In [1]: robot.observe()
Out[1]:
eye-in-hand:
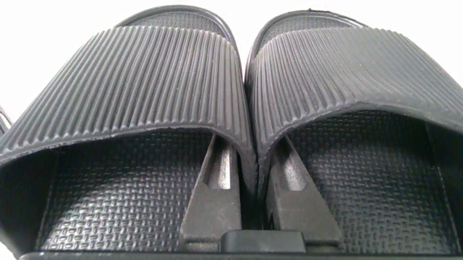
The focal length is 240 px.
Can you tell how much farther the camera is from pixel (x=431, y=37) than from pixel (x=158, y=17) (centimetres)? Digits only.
23.6
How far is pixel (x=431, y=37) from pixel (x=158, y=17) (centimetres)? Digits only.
43.7
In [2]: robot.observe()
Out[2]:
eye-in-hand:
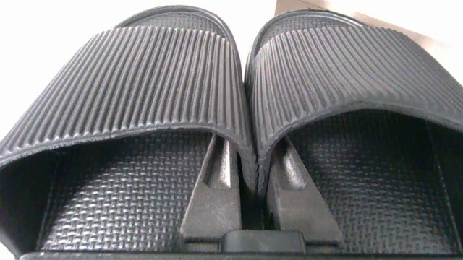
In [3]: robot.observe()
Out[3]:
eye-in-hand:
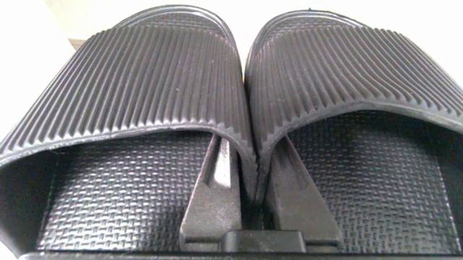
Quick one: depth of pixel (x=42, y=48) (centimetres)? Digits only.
17.4
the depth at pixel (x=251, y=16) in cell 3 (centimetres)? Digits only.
27.9
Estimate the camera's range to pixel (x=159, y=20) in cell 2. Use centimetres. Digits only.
13.8
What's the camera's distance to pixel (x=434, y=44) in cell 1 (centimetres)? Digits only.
36.8
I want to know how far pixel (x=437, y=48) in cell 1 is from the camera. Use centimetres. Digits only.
36.6
